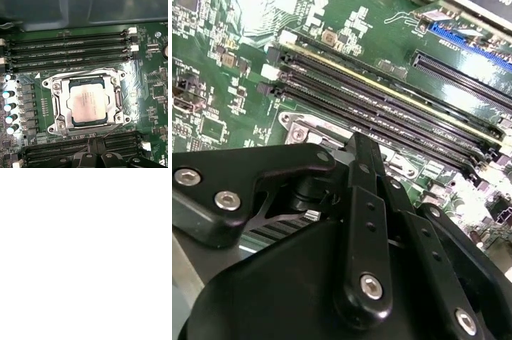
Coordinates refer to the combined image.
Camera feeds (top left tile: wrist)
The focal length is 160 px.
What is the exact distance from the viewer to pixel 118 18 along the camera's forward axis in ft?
0.593

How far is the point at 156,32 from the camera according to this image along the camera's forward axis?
201 mm

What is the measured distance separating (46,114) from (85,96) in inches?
2.07

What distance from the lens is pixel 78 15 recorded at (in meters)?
0.164

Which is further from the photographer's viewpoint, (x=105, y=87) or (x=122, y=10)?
(x=105, y=87)

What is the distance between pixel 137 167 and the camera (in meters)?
0.094

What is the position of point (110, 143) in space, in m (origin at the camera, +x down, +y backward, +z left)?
(0.074, -0.194, -0.032)

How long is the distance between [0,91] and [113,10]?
0.157 metres

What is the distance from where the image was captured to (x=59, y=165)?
95 millimetres

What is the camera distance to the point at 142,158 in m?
0.104

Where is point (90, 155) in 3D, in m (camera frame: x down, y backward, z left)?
(0.049, -0.107, -0.005)

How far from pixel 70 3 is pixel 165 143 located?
20.3 centimetres

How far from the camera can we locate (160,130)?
202 millimetres

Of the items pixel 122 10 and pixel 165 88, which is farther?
pixel 165 88

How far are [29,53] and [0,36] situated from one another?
0.129ft

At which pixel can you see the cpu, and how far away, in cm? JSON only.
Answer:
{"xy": [87, 103], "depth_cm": 18.8}

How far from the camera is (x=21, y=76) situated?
189 mm
